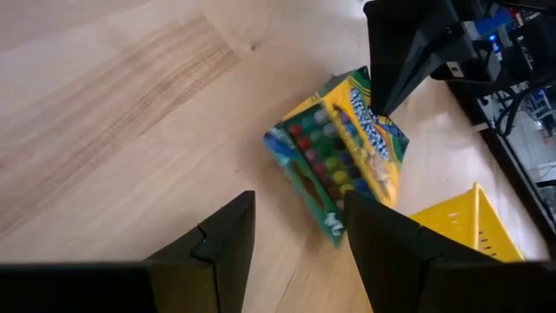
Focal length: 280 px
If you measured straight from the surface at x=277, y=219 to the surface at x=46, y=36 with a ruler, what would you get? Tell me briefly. Just about 11.8 centimeters.
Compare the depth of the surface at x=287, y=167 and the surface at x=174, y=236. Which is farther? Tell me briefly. The surface at x=287, y=167 is further.
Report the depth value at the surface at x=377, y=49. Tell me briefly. Around 20.6 centimeters.
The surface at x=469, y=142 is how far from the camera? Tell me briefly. The depth is 41.5 centimeters.
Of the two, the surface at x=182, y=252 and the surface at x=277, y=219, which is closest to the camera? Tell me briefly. Closer: the surface at x=182, y=252
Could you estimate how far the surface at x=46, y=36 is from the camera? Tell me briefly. Around 9.9 centimeters.
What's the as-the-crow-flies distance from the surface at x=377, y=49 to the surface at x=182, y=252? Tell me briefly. About 20.0 centimeters, straight-line.
